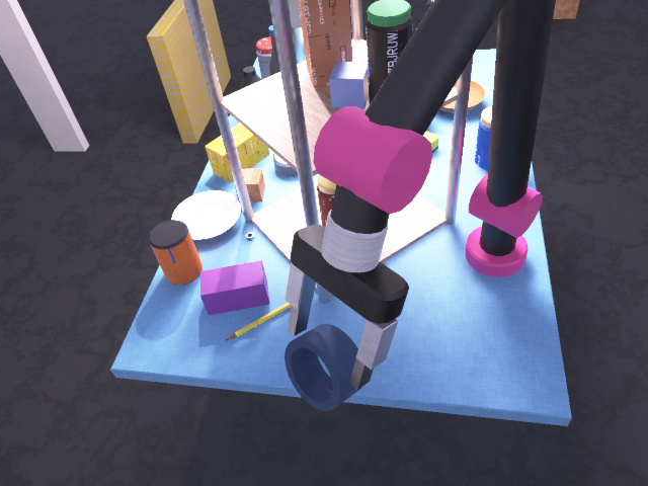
Given pixel <368, 99> and the block seen at <254, 184>, return the one farther from the camera.
Answer: block seen at <254, 184>
Camera distance of the cube seen at <349, 84> in mm? Digits only.
Answer: 842
I want the depth gap: how far behind pixel <196, 417> is pixel <63, 180> in mm? Digits only.
Answer: 901
Next: pixel <433, 167> or pixel <178, 278>, which is closer to the camera?
Answer: pixel <178, 278>
How far into the scene is the box seen at <245, 149>, counting from the camera in mm? Digits only.
Answer: 1221
